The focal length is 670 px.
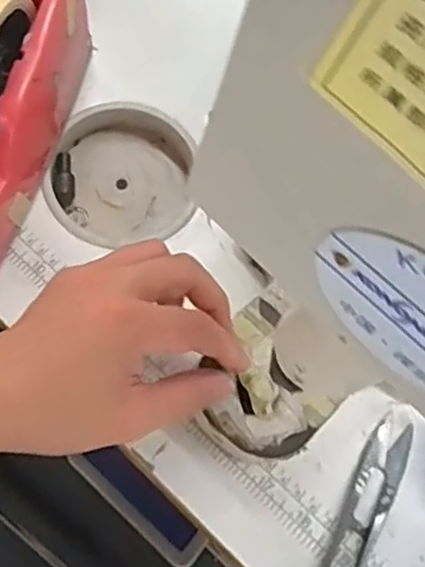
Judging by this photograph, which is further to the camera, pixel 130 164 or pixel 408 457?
pixel 130 164

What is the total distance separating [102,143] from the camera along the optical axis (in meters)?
0.463

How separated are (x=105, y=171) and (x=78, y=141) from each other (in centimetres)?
3.1

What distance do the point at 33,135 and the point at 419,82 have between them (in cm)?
33.1

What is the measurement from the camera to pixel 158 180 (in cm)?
46.1

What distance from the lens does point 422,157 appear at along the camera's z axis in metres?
0.117

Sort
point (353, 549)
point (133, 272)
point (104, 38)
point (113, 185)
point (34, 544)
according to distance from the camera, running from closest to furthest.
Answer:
point (133, 272) → point (353, 549) → point (113, 185) → point (104, 38) → point (34, 544)

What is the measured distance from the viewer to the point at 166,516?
3.272 ft

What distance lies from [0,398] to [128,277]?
0.084 meters

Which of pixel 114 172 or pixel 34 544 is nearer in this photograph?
pixel 114 172

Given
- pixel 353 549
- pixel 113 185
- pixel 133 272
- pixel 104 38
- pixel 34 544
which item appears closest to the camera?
pixel 133 272

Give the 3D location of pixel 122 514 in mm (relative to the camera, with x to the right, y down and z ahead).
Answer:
(-131, 318, 994)

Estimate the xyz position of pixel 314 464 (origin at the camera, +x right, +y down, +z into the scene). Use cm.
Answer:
(5.5, 9.9, 40.8)

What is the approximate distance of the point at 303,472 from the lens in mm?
407

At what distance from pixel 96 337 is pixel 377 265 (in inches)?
7.18

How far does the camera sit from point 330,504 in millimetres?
403

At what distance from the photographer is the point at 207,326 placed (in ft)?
1.092

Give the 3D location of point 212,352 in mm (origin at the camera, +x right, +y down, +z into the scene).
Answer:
(-1, 33, 348)

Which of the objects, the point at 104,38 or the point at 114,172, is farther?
the point at 104,38

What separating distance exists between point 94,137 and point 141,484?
65.1cm

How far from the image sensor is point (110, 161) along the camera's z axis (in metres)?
0.458

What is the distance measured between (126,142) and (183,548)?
2.291 ft

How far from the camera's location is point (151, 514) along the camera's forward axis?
0.996m
